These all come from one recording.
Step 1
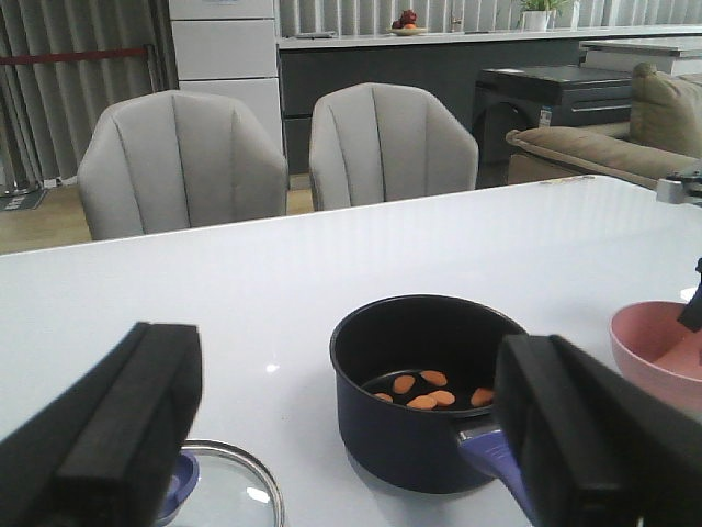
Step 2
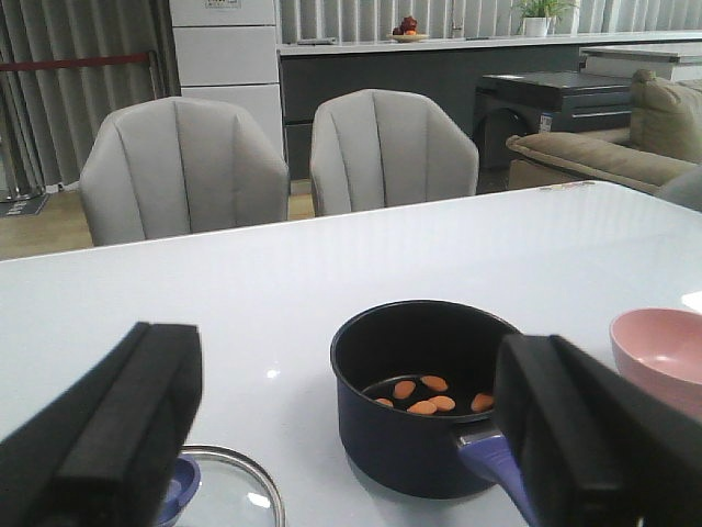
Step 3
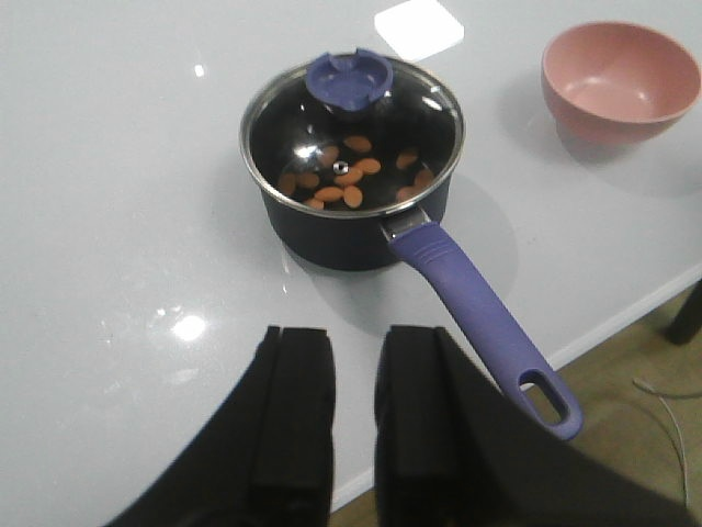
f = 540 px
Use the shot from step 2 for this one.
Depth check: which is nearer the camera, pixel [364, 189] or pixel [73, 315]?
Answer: Pixel [73, 315].
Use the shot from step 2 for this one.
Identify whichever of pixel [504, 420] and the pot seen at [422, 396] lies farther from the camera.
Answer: The pot seen at [422, 396].
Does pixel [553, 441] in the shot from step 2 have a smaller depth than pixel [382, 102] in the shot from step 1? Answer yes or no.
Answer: Yes.
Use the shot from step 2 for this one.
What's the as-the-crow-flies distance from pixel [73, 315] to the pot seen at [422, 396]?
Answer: ~458 mm.
